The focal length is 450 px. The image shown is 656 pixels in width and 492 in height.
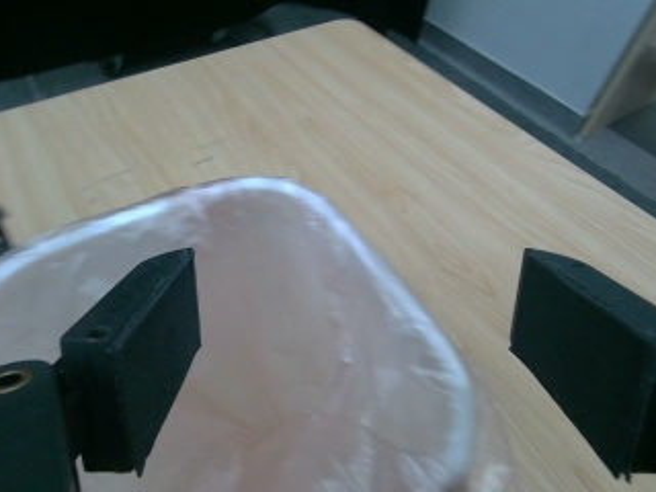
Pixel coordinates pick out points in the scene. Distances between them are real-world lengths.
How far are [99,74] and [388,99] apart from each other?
1307 millimetres

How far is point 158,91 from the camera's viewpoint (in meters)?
0.47

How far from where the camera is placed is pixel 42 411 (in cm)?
5.4

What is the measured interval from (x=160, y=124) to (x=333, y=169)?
0.585 feet

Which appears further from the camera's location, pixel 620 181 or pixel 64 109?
pixel 620 181

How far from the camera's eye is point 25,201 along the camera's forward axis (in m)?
0.36

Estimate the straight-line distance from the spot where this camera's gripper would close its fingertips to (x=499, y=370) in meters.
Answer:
0.23

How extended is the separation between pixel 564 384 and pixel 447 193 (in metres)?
0.33

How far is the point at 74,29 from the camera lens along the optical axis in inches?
49.61

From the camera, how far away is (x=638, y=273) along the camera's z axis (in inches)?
14.08

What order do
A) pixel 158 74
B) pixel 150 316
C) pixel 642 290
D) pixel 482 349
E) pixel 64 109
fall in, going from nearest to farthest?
pixel 150 316 < pixel 482 349 < pixel 642 290 < pixel 64 109 < pixel 158 74

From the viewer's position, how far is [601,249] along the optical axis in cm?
37.1

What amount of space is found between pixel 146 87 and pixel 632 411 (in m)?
0.51

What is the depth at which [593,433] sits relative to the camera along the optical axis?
75 mm

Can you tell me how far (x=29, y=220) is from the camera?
1.137 feet

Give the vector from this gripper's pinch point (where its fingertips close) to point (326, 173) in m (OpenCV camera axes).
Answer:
(-0.008, -0.072, 0.292)

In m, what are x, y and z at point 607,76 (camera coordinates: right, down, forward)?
(0.826, -0.500, 1.323)

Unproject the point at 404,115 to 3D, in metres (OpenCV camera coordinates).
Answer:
(0.080, -0.137, 0.469)

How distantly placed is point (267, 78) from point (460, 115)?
21.5 centimetres

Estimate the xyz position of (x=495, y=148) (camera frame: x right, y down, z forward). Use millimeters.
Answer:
(166, -97, 446)

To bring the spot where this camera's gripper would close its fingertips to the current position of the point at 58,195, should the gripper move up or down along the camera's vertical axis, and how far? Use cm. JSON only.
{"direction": "up", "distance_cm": 4.8}

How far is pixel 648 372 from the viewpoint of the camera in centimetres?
6.4

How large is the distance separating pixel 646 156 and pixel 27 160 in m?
1.66

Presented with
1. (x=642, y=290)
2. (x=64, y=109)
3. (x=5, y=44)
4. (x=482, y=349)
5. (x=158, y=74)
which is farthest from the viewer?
(x=5, y=44)

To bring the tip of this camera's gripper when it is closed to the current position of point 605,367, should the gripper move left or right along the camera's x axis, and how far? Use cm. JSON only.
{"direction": "right", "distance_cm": 3.8}

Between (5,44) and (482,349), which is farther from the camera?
(5,44)

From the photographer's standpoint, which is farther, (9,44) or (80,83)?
(80,83)
